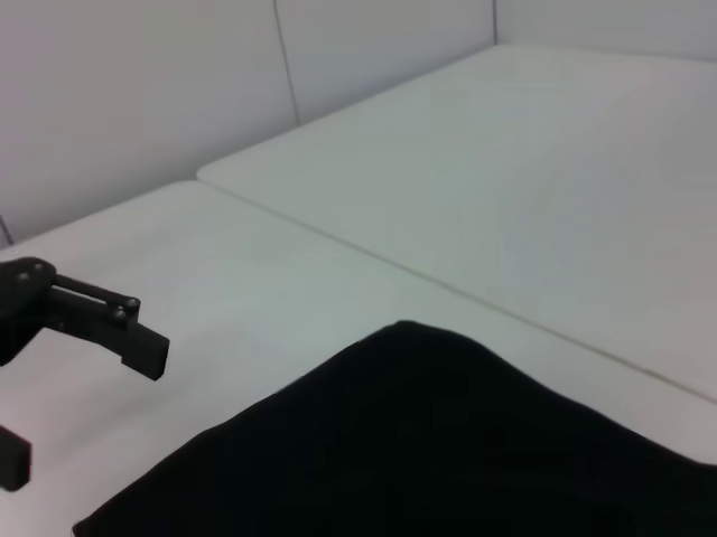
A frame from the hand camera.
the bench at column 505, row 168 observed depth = 70.8 cm.
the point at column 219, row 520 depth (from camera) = 33.9 cm.
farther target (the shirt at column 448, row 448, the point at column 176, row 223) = The point at column 176, row 223.
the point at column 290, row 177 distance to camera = 77.8 cm.
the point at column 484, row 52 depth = 112.6 cm.
